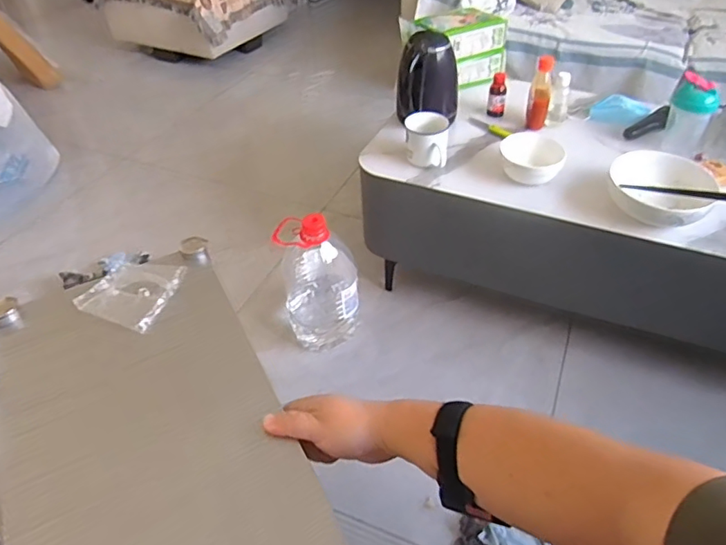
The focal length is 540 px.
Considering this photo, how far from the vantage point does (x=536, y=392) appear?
1249 mm

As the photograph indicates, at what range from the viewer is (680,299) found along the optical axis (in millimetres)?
1035

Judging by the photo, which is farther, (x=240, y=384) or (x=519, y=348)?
(x=519, y=348)

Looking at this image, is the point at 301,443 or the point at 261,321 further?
the point at 261,321

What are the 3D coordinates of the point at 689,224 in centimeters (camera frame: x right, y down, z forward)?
(59.8, -8.8, 92.9)

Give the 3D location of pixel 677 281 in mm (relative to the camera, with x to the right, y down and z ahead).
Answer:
(620, 16, 1012)

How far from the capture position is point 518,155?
3.619 ft

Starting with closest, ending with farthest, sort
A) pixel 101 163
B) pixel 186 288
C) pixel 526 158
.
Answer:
pixel 186 288 < pixel 526 158 < pixel 101 163

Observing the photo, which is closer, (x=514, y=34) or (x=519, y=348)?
(x=519, y=348)

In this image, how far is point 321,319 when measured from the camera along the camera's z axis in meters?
1.30

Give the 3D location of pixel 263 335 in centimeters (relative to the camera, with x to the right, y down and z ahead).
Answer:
(-23.3, 14.3, 131.6)

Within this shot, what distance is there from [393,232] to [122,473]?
0.85 metres

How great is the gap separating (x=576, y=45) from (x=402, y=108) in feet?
3.09

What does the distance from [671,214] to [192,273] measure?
2.645 ft

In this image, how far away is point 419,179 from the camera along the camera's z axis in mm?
1118

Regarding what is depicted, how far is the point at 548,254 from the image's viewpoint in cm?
108.2

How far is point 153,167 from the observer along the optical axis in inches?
80.12

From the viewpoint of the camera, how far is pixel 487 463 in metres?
0.43

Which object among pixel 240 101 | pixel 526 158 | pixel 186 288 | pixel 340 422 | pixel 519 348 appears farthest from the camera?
pixel 240 101

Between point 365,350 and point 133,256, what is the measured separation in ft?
2.25

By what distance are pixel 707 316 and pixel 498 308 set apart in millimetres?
468

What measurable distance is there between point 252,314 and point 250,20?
1.65m

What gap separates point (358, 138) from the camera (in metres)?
2.06
